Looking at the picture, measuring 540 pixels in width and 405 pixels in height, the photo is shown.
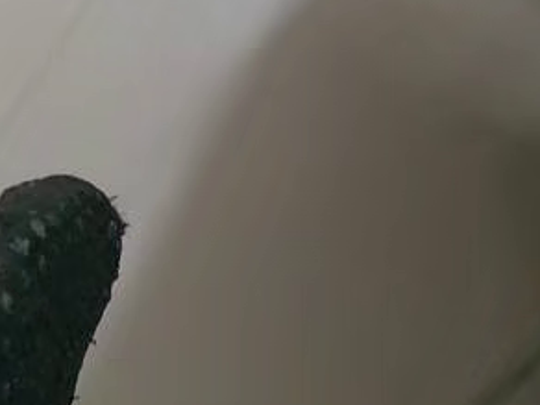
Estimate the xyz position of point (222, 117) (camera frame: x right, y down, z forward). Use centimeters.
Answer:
(-5.2, -9.6, 83.1)

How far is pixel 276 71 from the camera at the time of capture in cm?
85.5

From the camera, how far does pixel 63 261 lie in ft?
0.274

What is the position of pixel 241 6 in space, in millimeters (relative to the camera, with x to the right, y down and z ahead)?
(-34, -232, 872)

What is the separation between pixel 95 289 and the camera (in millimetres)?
94

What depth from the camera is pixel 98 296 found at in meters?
0.097

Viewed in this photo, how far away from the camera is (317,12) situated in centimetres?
88.9

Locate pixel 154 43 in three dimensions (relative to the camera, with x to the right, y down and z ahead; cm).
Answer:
(-13.1, -18.1, 84.2)

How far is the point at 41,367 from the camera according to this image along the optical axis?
0.077m

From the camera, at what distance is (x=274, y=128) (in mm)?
834

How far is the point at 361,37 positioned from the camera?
34.93 inches

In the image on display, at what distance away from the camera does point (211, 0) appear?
2.848 ft
